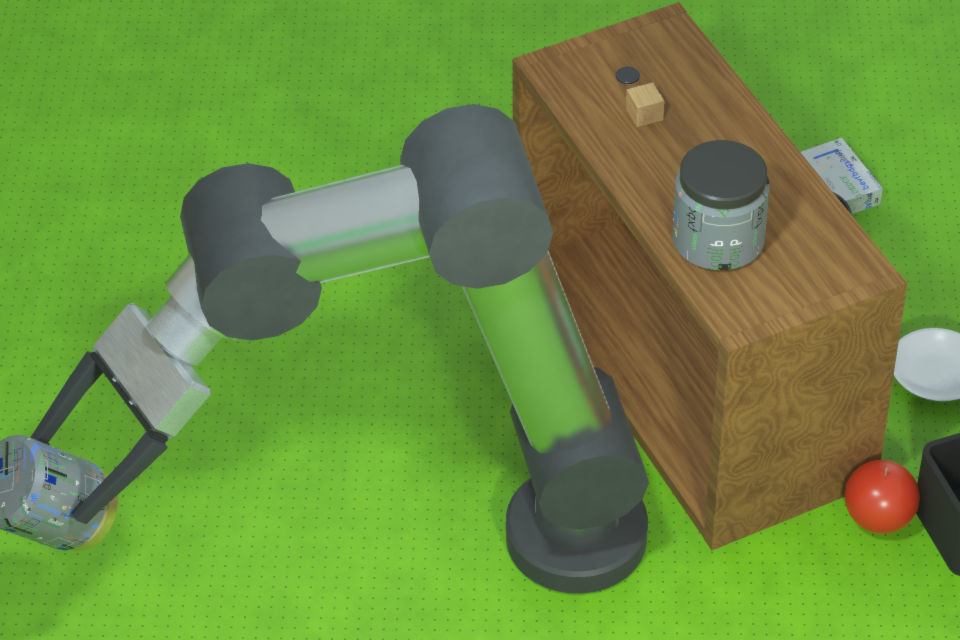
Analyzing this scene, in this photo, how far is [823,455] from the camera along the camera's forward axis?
274.4 centimetres

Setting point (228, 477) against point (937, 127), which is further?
point (937, 127)

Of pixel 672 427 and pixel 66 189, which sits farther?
pixel 66 189

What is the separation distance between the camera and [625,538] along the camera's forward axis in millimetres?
2739

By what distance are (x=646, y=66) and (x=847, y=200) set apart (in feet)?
1.209

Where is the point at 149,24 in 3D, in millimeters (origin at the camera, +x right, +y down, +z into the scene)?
(-395, -353, 3310)

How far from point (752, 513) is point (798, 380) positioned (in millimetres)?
186

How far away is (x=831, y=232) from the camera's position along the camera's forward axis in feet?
8.695

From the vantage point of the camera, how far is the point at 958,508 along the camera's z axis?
2.691 m

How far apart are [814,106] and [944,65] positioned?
17.2 centimetres

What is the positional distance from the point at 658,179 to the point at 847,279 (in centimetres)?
21.9

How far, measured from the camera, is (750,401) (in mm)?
2621

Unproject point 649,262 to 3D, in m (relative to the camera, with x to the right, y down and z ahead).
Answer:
(0.185, -0.063, 3.016)

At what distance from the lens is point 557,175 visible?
2951 mm

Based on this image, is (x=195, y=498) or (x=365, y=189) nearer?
(x=365, y=189)

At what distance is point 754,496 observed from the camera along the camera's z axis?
2.738 metres

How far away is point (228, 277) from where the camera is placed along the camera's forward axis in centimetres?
242.0
